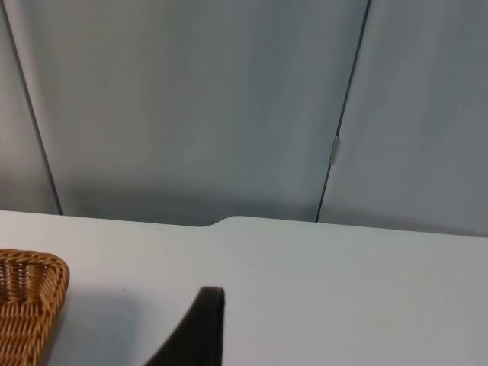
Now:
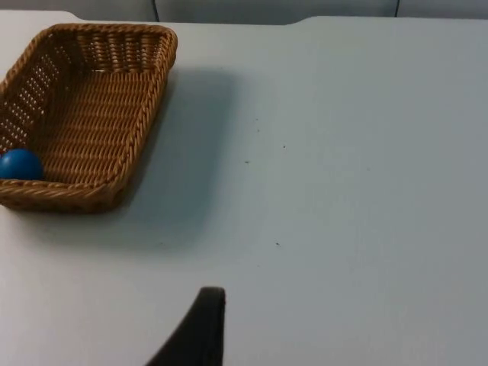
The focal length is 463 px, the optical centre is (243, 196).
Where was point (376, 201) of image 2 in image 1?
out of view
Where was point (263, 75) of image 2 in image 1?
[172, 307]
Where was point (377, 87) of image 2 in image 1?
[299, 332]
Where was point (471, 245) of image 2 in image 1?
out of view
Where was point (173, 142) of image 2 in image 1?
out of view
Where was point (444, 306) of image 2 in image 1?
out of view
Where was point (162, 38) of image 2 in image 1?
[50, 270]
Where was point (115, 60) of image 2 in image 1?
out of view
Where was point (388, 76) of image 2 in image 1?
[311, 316]
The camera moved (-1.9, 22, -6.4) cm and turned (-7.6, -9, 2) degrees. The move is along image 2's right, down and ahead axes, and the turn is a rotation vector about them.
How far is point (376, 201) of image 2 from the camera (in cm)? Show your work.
Same point in image 1: out of view, so can't triangulate
Depth ≈ 47.7 cm
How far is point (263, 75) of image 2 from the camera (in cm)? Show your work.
Same point in image 1: (172, 307)
Lens distortion: small
With the camera's turn undone = (172, 307) rotated by (7.6, 9, -2) degrees = (249, 244)
Parallax in y = 244 − 75 = 169 px
Pixels from centre = 244 − 196 = 48 px
Depth = (focal length × move down − pixels from centre × move ahead) / parallax = (463 × 22 − 48 × (-6.4)) / 169 = (10186 − (-307.2)) / 169 = 10493.2 / 169 = 62.1 cm
